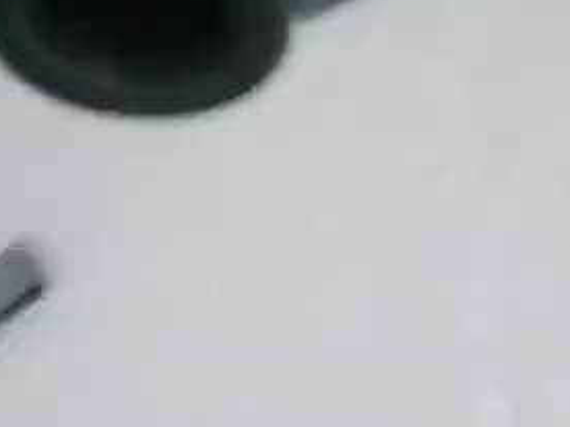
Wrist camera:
camera depth of pixel x=21, y=372: 26.2 cm
pixel x=34, y=254 distance to camera: 25.5 cm
line length pixel x=238, y=258 to pixel x=104, y=318: 4.0 cm
pixel x=162, y=415 observed depth: 27.0 cm
pixel x=25, y=376 camera range: 26.3 cm
pixel x=104, y=318 depth (from camera): 26.2 cm
pixel x=32, y=211 depth value: 25.2 cm
